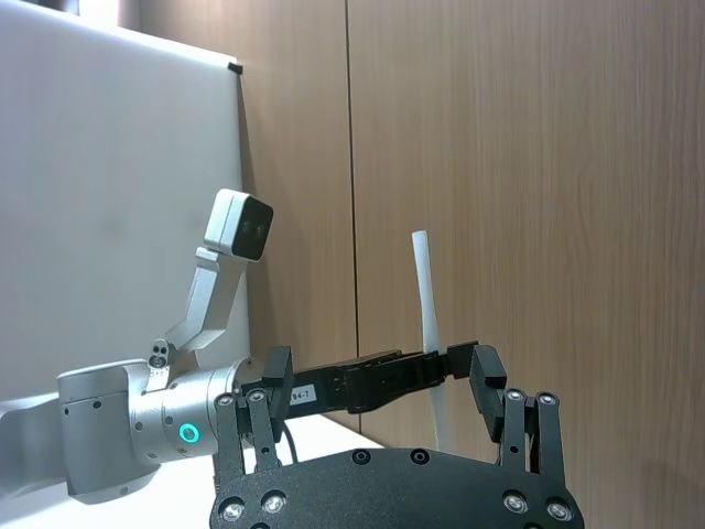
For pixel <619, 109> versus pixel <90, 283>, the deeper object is pixel <90, 283>.
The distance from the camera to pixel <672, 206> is 35.1 centimetres.
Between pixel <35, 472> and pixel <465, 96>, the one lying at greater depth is pixel <465, 96>.
